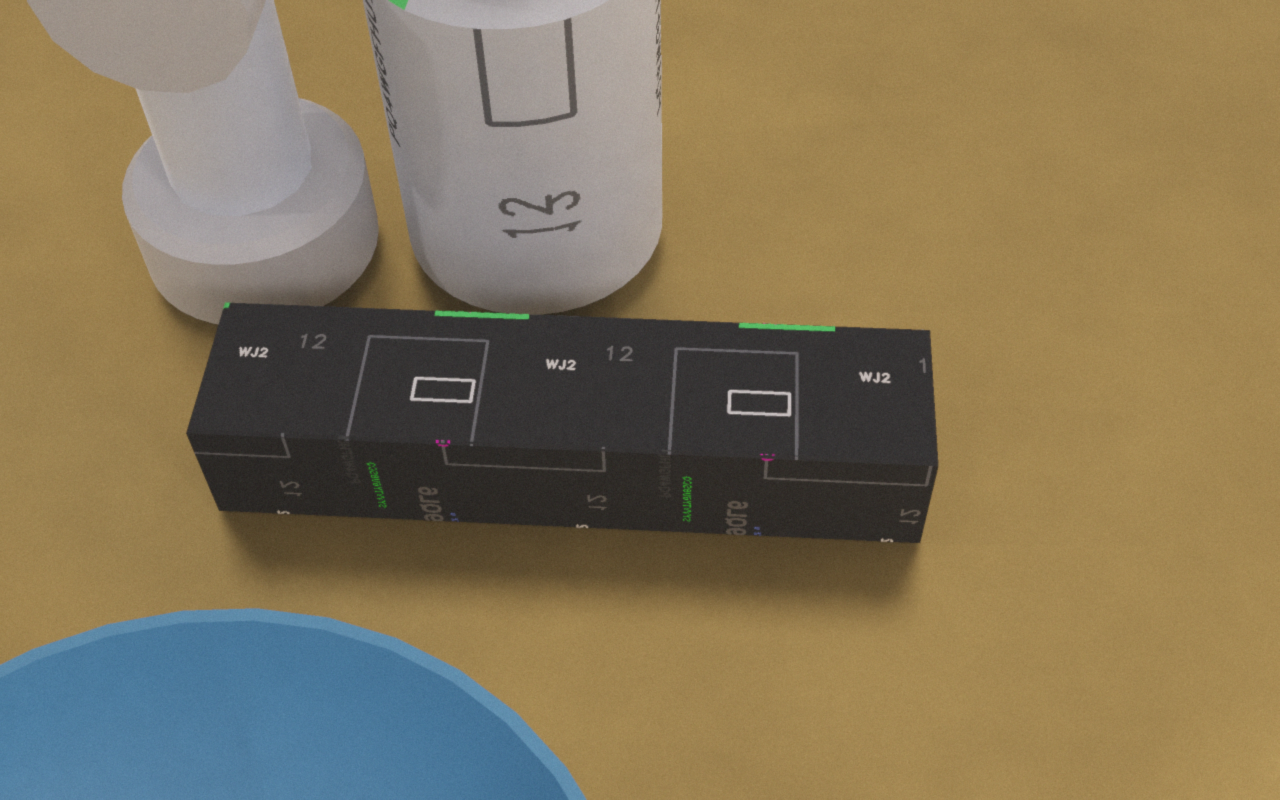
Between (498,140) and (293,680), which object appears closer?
(293,680)

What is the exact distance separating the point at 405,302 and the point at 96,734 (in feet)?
0.55

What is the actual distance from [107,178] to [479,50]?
182 millimetres

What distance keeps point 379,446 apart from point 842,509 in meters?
0.12

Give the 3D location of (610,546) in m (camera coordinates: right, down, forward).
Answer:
(-0.008, 0.039, 0.412)

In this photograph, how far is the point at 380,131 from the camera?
510 mm

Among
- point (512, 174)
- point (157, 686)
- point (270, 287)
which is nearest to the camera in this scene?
point (157, 686)

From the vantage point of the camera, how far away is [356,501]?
0.41 metres

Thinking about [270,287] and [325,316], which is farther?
[270,287]

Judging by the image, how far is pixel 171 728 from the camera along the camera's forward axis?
0.35 m

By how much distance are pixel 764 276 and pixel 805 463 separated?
0.328 feet

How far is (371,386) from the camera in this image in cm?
39.8

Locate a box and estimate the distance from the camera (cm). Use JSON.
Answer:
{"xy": [569, 421], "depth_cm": 39.1}

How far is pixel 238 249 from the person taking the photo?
433 mm

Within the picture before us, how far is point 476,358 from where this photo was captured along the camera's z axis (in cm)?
40.3

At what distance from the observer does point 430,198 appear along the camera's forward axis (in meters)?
0.43

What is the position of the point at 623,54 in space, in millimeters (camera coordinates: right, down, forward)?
(-4, -87, 393)

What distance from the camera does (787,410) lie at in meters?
0.39
